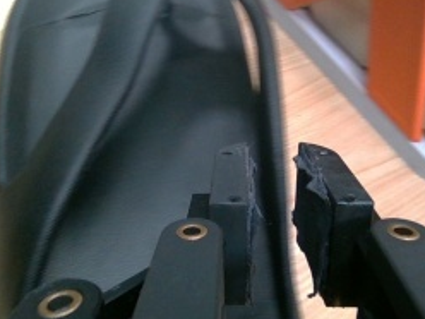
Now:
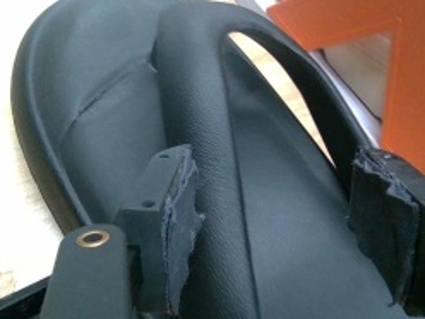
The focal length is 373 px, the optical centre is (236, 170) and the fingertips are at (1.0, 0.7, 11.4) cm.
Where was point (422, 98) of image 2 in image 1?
[402, 39]
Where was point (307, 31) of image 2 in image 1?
out of view
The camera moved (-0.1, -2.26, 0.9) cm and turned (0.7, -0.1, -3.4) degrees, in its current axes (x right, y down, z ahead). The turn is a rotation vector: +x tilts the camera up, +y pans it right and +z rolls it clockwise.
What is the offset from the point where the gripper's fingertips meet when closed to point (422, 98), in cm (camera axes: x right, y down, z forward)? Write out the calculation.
Match in image 1: (402, 39)
Lens distortion: small
With the camera's turn undone = (402, 39) rotated by (-0.7, 0.1, 3.4) degrees = (409, 54)
Parallax in y = 54 - 98 = -44 px
Pixels from centre = 54 - 170 = -116 px
Depth = (focal length * move down - pixels from centre * move ahead) / parallax = (373 * (-2.26) - (-116) * 0.9) / (-44) = (-842.98 - (-104.4)) / (-44) = -738.58 / (-44) = 16.8 cm
Right of the camera = (x - centre x) * depth / focal length = (422 - 236) * 16.8 / 373 = 8.4 cm
Down from the camera = (y - centre y) * depth / focal length = (98 - 170) * 16.8 / 373 = -3.2 cm
From the fingertips = (right, down, depth) - fingertips = (8.4, -3.2, 16.8) - (1.0, 0.7, 11.4) = (7.4, -3.9, 5.4) cm
Would closing now pinch that exact spot? no
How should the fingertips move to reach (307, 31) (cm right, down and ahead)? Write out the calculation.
Match in image 1: out of view, so can't triangulate
Depth by eye ~ 20.6 cm
Right of the camera = (x - centre x) * depth / focal length = (307 - 236) * 20.6 / 373 = 3.9 cm
Down from the camera = (y - centre y) * depth / focal length = (31 - 170) * 20.6 / 373 = -7.7 cm
From the fingertips = (right, down, depth) - fingertips = (3.9, -7.7, 20.6) - (1.0, 0.7, 11.4) = (2.9, -8.4, 9.2) cm
Would closing now pinch that exact spot? no
